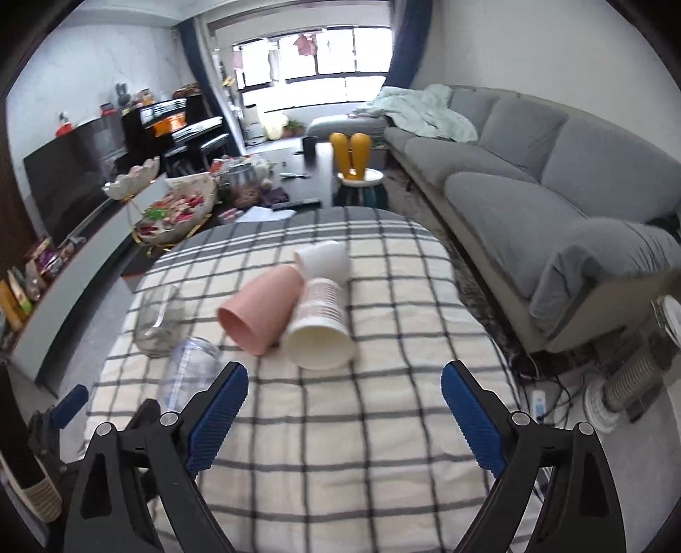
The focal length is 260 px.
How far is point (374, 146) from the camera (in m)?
2.078
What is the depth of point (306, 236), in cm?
47.4
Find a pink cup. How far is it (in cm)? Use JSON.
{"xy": [254, 317], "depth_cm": 26.4}
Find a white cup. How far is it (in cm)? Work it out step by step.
Position in the image: (324, 260)
Edges: (294, 256), (350, 265)
Span in pixels = √((350 − 294)² + (265 − 256)²) = 57 px
Actual span ≈ 7.3 cm
Distance from the camera = focal length × actual span ÷ span in pixels = 260 × 7.3 ÷ 57 = 33.3 cm
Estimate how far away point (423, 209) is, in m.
1.557
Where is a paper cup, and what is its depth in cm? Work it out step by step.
Position in the image: (318, 342)
Edges: (286, 332), (346, 318)
Span in pixels = √((346 − 286)² + (332 − 318)²) = 62 px
Actual span ≈ 6.3 cm
Distance from the camera = focal length × actual span ÷ span in pixels = 260 × 6.3 ÷ 62 = 26.4 cm
